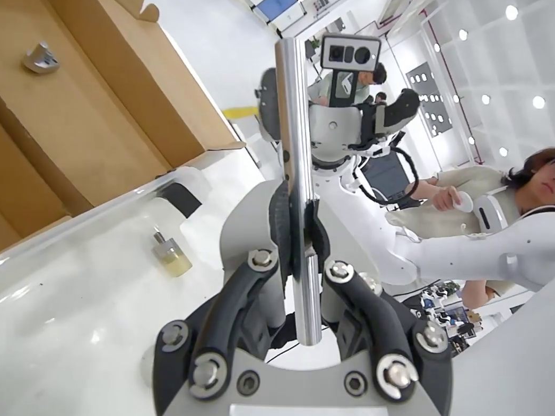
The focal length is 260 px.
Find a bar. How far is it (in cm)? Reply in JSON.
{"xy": [296, 145], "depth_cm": 12.1}
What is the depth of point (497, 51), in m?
4.511
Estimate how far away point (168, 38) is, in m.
0.552
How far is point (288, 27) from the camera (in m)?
5.448
